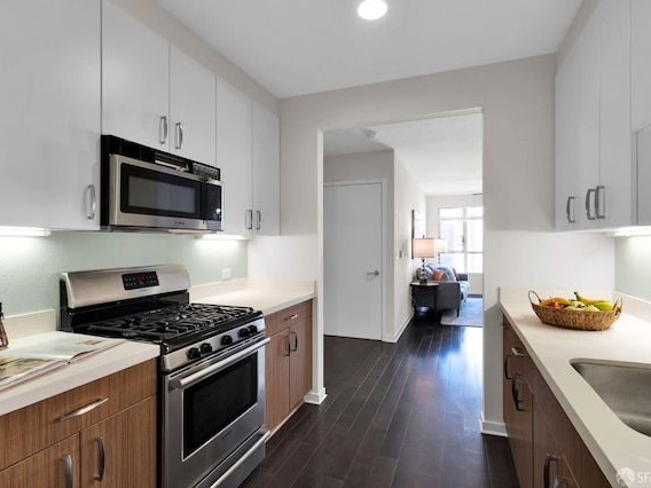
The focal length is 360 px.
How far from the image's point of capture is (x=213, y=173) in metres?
2.20

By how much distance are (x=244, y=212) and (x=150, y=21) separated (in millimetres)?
1209

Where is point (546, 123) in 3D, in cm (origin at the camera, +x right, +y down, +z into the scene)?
(145, -80, 236)

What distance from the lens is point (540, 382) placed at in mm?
1389

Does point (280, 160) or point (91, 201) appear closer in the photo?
point (91, 201)

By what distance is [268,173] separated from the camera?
9.47 feet

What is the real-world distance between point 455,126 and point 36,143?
3.66 meters

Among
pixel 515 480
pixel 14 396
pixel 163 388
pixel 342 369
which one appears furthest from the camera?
pixel 342 369

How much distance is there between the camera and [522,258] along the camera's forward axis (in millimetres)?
2410

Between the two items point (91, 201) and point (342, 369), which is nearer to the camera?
point (91, 201)

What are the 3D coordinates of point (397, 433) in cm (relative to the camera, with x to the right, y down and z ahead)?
(49, 130, 245)

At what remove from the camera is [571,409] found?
945 millimetres

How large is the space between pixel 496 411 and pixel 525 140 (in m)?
1.86

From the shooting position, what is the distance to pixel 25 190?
1290mm

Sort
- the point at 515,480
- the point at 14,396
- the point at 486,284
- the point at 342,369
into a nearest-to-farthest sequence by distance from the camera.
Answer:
the point at 14,396, the point at 515,480, the point at 486,284, the point at 342,369

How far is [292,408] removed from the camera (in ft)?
8.82

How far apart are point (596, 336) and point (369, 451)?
1.44 m

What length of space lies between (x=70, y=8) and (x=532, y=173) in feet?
8.62

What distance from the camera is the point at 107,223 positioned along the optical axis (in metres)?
1.57

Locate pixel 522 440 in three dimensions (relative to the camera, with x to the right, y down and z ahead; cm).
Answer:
(96, 96, 174)

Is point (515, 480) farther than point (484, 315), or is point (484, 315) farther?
point (484, 315)

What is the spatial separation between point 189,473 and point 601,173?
224 cm

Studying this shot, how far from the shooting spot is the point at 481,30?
2114mm
